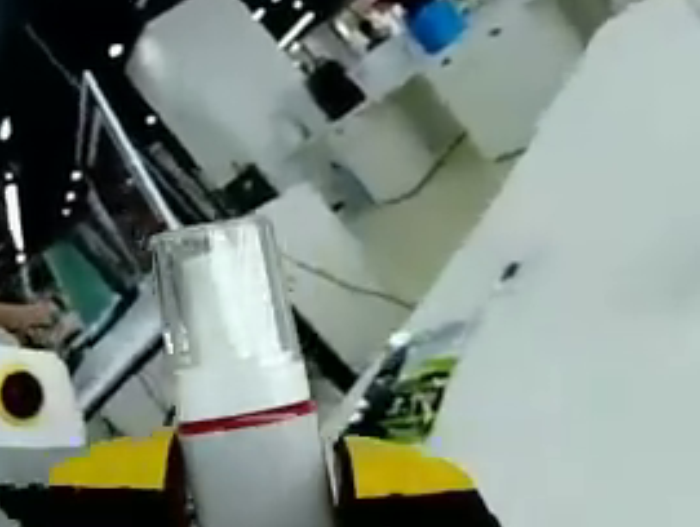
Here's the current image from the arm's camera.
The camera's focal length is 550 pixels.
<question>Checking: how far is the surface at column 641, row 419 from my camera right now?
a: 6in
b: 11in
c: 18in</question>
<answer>b</answer>
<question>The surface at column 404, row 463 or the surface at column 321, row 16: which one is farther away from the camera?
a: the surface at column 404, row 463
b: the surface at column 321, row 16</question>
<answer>b</answer>
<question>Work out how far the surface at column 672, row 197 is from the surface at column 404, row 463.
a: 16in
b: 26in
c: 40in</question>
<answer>a</answer>
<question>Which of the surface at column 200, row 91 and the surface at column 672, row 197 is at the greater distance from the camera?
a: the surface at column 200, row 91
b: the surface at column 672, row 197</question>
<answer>a</answer>
